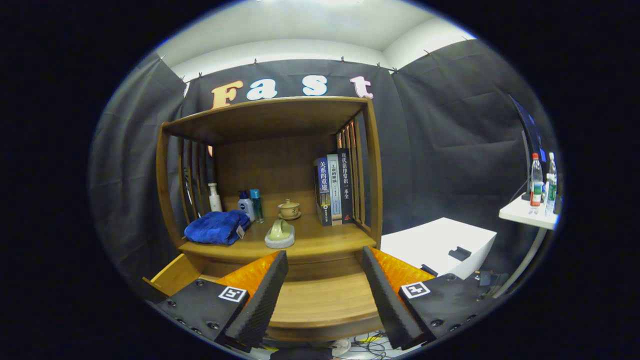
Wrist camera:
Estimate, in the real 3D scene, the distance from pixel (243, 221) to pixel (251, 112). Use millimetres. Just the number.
396

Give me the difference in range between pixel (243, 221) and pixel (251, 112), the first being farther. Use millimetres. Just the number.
149

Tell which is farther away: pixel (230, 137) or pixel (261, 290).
pixel (230, 137)

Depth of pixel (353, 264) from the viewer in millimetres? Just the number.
461

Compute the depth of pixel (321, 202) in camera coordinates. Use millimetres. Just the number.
545

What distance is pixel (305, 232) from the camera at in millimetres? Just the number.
499

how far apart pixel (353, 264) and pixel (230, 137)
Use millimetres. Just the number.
696

